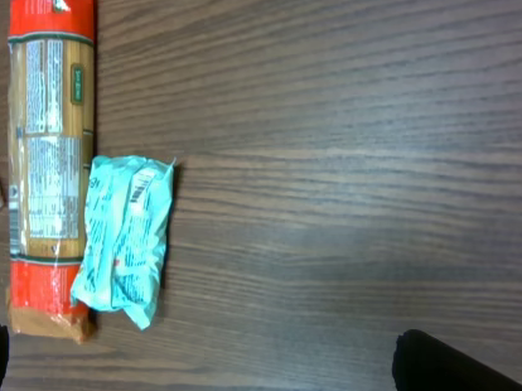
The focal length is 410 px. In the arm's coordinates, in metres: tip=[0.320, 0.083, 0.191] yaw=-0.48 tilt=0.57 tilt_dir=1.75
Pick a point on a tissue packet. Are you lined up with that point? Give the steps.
Tissue packet: at (130, 194)
Going straight down, the gripper lands at: (308, 254)
Error right in the image ≈ -0.128 m
Error up in the image ≈ 0.040 m
Image right, in the arm's axes = (cos(yaw), sin(yaw)) = (cos(-0.48), sin(-0.48)) = (0.887, -0.462)
Image up, in the arm's axes = (-sin(yaw), cos(yaw)) = (0.462, 0.887)
Move = error right × image right + error up × image up = -0.128 × (0.887, -0.462) + 0.040 × (0.462, 0.887) = (-0.095, 0.095) m
Target = tip + move = (0.320, 0.083) + (-0.095, 0.095) = (0.225, 0.178) m
Distance to move = √((-0.095)² + 0.095²) = 0.134 m
Lined up (within 0.02 m)? 0.134 ≥ 0.02, so no
